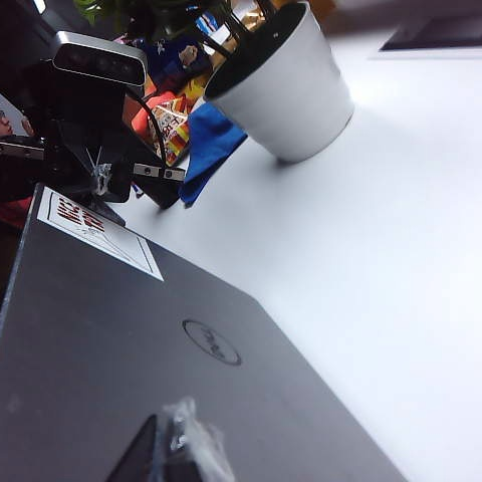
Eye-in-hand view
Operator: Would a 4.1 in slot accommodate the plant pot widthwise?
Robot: Nope
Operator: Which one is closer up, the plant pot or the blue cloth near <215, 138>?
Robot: The plant pot
